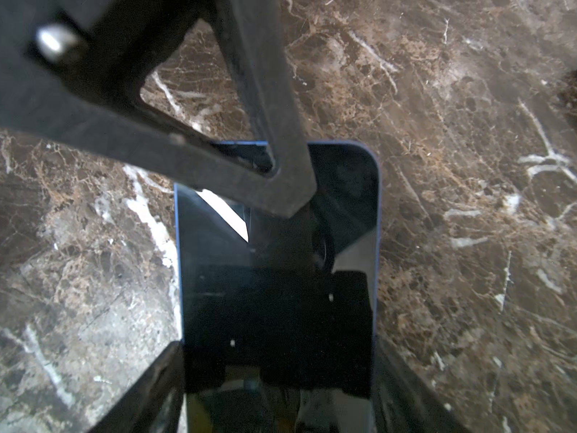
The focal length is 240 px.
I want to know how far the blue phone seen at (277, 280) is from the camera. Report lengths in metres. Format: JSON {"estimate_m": 0.091}
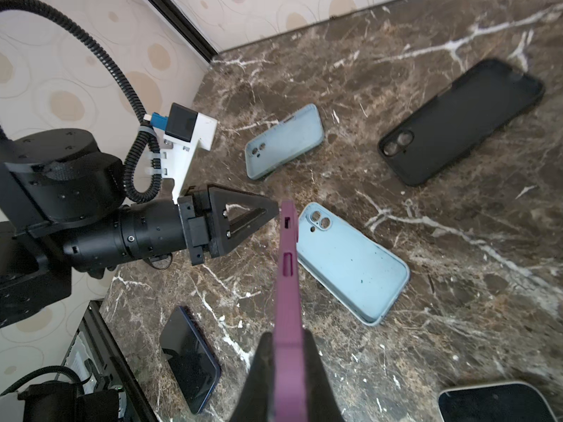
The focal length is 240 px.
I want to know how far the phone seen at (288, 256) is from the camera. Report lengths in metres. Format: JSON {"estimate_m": 0.094}
